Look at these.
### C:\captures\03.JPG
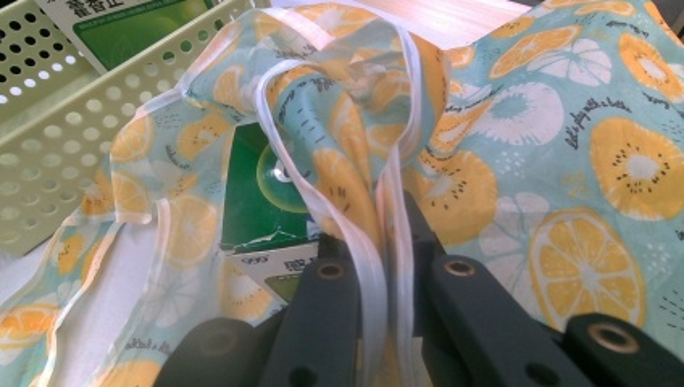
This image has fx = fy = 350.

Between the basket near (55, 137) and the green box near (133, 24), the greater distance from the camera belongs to the green box.
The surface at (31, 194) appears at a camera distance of 240 millimetres.
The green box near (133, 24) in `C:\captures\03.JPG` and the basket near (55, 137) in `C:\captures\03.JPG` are 171 millimetres apart.
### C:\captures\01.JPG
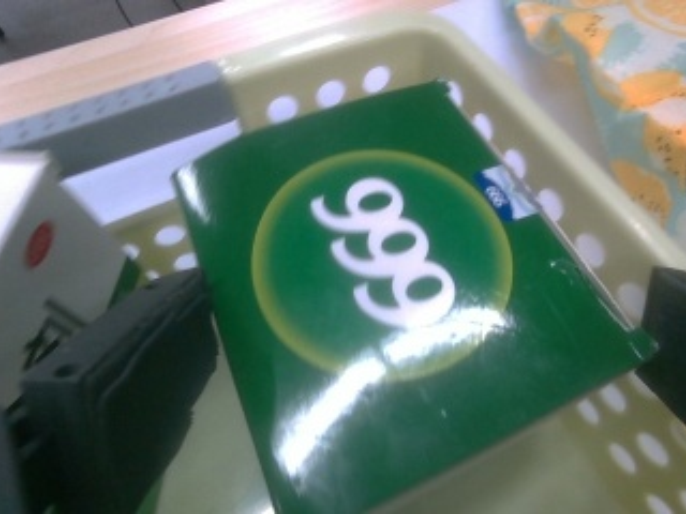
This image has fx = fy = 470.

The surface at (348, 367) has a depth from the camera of 87 millimetres.
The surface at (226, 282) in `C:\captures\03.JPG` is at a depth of 215 millimetres.
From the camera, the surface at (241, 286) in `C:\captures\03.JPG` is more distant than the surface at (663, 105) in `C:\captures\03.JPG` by 57 millimetres.
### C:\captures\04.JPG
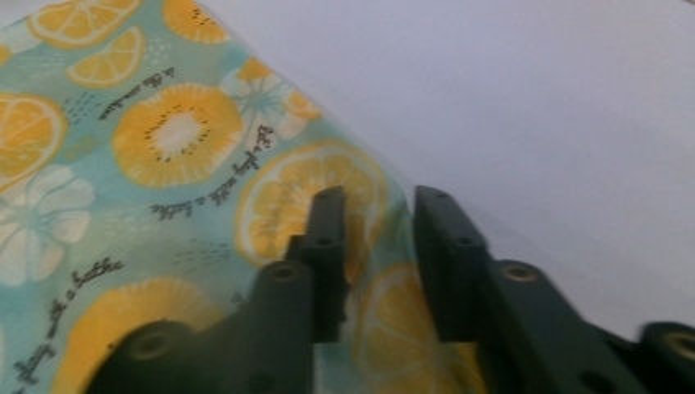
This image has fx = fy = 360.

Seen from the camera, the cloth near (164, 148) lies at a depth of 124 millimetres.
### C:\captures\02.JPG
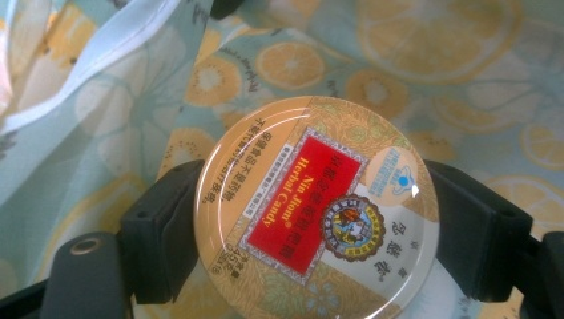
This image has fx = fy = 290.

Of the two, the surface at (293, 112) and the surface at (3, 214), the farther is the surface at (3, 214).
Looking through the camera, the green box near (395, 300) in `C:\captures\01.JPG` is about 92 millimetres away.
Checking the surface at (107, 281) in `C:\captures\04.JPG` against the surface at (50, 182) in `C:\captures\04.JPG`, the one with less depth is the surface at (107, 281) in `C:\captures\04.JPG`.
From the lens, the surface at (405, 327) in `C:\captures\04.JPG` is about 77 millimetres away.
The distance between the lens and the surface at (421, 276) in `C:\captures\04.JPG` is 81 millimetres.
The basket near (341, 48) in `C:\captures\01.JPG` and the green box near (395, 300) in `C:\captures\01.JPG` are 79 millimetres apart.
